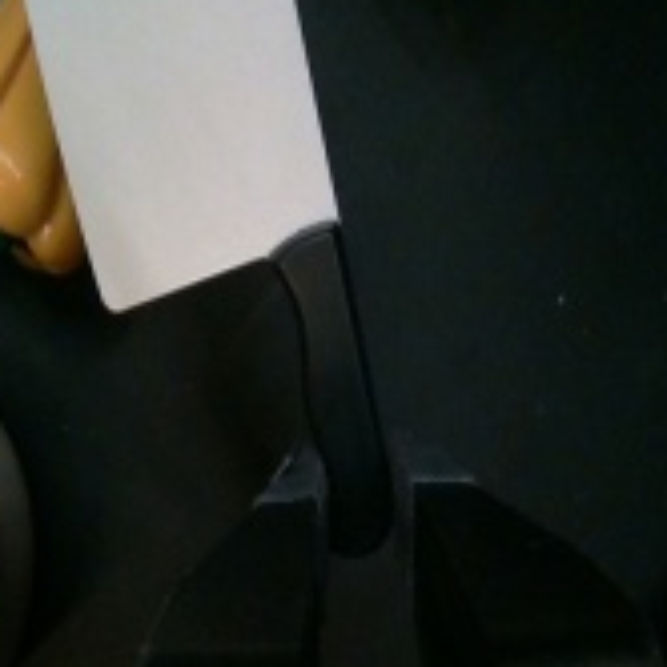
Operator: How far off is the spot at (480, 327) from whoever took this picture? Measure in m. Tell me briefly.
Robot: The distance from the camera to the spot at (480, 327) is 0.225 m.
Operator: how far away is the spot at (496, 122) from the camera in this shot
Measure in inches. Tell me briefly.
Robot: The spot at (496, 122) sits 9.0 in from the camera.
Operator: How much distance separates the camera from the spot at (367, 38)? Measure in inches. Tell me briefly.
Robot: Looking through the camera, the spot at (367, 38) is about 8.9 in away.
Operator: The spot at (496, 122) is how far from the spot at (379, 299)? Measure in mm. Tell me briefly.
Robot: A string stretched from the spot at (379, 299) to the spot at (496, 122) would measure 63 mm.
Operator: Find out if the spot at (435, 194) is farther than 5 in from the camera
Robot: Yes
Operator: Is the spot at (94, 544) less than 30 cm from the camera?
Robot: Yes
